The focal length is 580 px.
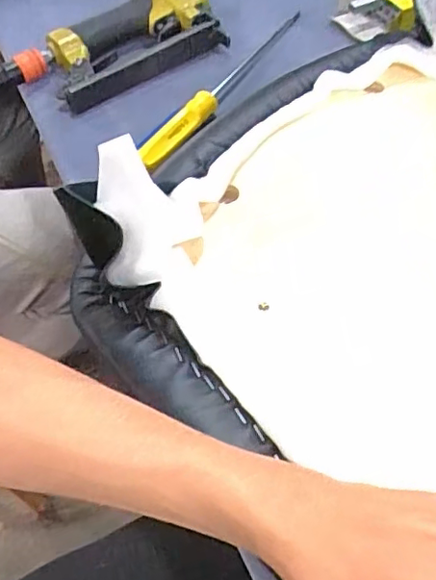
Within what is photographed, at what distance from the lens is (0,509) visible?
3.690 ft

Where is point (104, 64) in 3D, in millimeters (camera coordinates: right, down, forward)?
(-118, -234, 594)

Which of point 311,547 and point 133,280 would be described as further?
point 133,280

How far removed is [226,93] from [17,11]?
347 mm

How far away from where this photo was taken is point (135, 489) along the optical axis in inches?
9.87

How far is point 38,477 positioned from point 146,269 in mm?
133

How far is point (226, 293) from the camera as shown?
40.0cm

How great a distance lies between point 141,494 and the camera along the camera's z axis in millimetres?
252

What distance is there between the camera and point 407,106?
47.2cm

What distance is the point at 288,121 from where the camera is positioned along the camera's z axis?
45.1 cm

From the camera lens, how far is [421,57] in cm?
49.4

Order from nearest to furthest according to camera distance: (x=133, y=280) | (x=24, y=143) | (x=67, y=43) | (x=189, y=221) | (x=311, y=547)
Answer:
(x=311, y=547) → (x=133, y=280) → (x=189, y=221) → (x=67, y=43) → (x=24, y=143)

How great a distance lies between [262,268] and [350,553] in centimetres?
21.4

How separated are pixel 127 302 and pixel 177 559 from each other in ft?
0.639

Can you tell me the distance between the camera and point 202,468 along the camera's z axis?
0.246m

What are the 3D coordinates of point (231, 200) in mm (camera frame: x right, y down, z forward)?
(10, -65, 417)

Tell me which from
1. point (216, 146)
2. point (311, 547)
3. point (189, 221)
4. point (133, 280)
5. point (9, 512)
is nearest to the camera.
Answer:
point (311, 547)

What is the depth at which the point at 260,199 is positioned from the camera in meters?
0.423

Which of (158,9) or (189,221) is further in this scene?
(158,9)

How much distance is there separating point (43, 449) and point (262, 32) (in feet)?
1.842

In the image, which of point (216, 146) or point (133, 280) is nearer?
point (133, 280)

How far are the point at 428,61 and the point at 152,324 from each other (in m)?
0.341

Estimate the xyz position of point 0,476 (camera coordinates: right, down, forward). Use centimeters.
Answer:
(-9.4, 8.1, 25.7)
